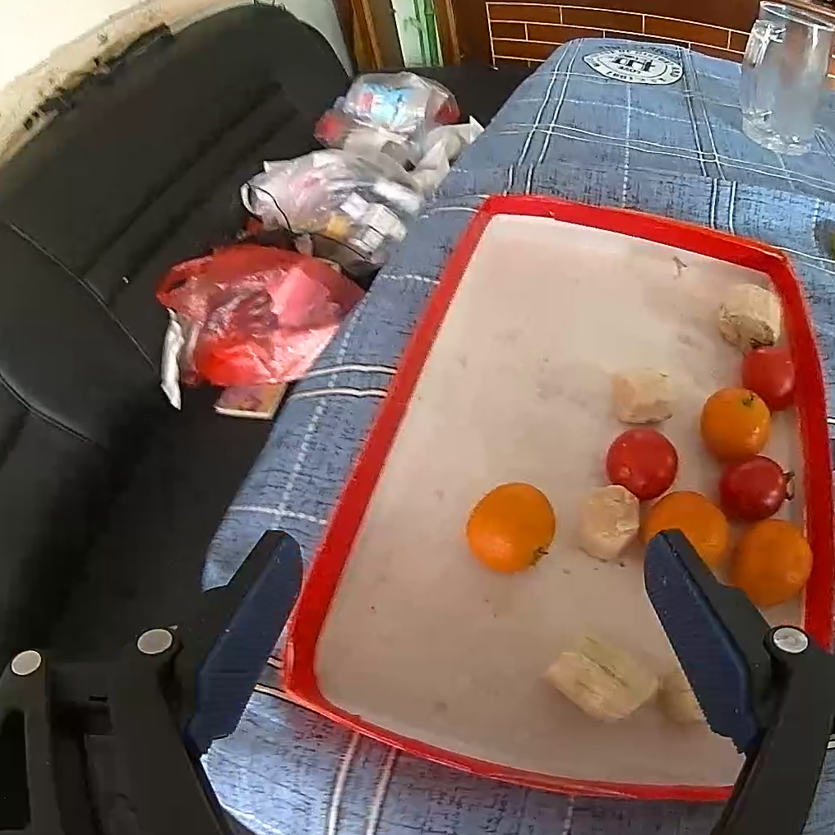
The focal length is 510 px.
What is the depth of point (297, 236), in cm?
76.9
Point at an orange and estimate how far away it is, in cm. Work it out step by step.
Location: (513, 521)
Opposite edges: (479, 560), (544, 495)
Size in pixels = sqrt((544 - 479)^2 + (560 - 495)^2) = 92 px
Physical size: about 3.6 cm
Distance = focal length * physical size / size in pixels = 510 * 3.6 / 92 = 20.0 cm
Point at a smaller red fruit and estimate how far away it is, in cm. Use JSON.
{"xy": [754, 488], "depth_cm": 19.2}
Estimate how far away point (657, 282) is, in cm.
29.4
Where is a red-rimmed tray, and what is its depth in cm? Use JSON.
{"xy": [426, 651], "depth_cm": 18.6}
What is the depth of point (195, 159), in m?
0.764
